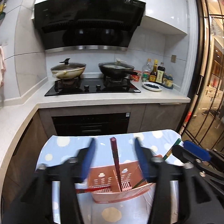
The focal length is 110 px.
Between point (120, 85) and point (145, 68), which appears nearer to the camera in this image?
point (120, 85)

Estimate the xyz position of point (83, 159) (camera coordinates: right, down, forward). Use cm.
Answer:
(-2.5, 4.1, 8.3)

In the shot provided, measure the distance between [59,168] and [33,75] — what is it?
99.5 centimetres

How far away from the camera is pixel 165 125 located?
0.978 meters

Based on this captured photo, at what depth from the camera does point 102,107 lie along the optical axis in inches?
28.59

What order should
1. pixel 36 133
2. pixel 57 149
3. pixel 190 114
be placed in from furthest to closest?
1. pixel 190 114
2. pixel 36 133
3. pixel 57 149

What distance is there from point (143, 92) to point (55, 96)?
26.96 inches

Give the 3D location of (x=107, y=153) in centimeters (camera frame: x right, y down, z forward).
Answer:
(-1.8, 16.4, 39.4)

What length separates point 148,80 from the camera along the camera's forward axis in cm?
112.8

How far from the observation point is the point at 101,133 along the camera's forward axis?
0.858 metres

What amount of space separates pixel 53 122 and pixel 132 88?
70.5 cm

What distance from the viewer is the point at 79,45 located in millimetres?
891

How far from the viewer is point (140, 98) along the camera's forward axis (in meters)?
0.736

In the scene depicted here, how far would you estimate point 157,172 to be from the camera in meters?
0.068

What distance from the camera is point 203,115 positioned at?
2.512ft

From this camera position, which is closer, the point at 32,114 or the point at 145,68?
the point at 32,114

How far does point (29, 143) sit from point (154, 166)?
0.671 metres
